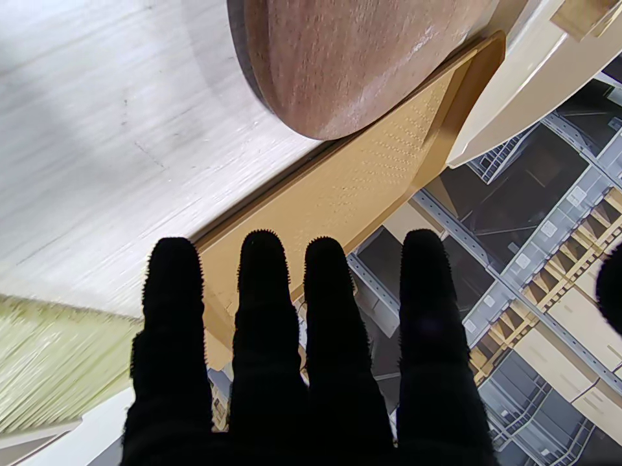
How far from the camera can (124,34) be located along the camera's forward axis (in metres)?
0.10

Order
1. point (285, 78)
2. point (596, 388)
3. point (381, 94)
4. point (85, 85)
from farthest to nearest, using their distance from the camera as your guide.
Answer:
1. point (596, 388)
2. point (381, 94)
3. point (285, 78)
4. point (85, 85)

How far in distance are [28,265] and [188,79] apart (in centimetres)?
9.7

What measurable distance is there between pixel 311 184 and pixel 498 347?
1.699 ft

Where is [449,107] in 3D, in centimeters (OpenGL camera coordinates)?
(14.0, 12.9, -37.1)

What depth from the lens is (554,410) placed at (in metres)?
0.58

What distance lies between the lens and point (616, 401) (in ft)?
1.83

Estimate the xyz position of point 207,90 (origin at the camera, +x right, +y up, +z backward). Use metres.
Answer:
(-0.042, 0.058, -0.140)

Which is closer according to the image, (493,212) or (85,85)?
(85,85)

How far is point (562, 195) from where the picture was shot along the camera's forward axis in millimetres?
623

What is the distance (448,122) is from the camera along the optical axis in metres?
0.39

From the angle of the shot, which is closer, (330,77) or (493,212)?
(330,77)

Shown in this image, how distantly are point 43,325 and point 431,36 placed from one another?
0.843 ft

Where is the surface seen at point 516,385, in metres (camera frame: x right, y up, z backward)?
(0.331, -0.247, -0.598)

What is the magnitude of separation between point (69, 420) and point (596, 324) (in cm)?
70.4

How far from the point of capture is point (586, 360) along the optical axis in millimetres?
579

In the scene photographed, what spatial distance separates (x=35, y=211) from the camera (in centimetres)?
12.0

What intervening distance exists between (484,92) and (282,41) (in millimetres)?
287

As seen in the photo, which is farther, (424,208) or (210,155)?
(424,208)

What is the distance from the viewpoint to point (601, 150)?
2.001 ft

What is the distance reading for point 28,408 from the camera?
186 millimetres

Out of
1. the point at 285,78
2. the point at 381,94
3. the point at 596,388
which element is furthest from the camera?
the point at 596,388

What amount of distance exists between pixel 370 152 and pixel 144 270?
207 mm
